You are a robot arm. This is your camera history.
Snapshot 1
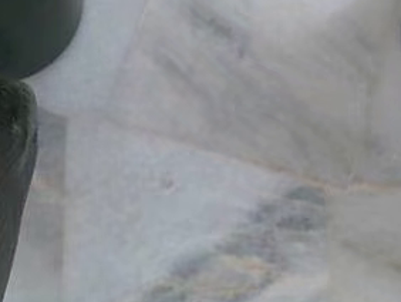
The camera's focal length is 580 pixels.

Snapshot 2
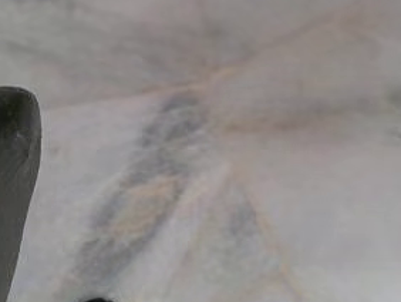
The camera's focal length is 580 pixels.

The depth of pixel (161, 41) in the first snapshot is 76.5 centimeters.
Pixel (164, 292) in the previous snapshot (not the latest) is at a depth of 69.9 centimeters.
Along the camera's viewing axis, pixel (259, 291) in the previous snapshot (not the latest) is 70.4 centimeters out.
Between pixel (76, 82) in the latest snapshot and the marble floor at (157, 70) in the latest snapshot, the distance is 10.7 centimeters.
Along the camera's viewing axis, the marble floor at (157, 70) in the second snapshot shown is 75.1 centimeters out.
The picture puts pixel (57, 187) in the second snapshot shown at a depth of 71.2 centimeters.
